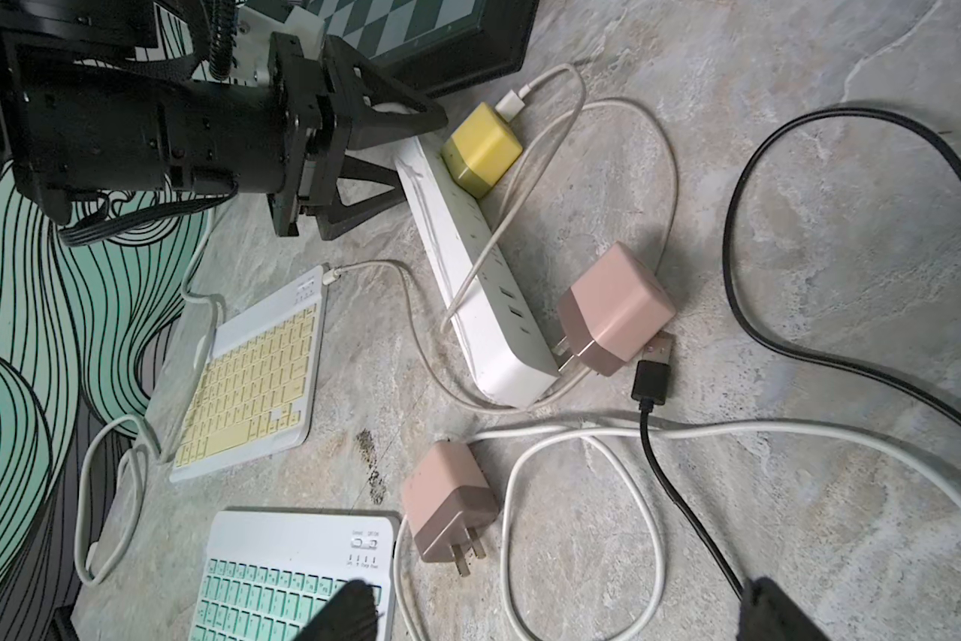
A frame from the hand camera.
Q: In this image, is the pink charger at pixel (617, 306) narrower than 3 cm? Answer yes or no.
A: No
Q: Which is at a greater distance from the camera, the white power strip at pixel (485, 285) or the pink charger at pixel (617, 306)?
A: The white power strip
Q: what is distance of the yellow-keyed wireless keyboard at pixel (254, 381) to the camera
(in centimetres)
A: Approximately 46.9 cm
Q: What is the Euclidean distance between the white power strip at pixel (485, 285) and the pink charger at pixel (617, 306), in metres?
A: Approximately 0.074 m
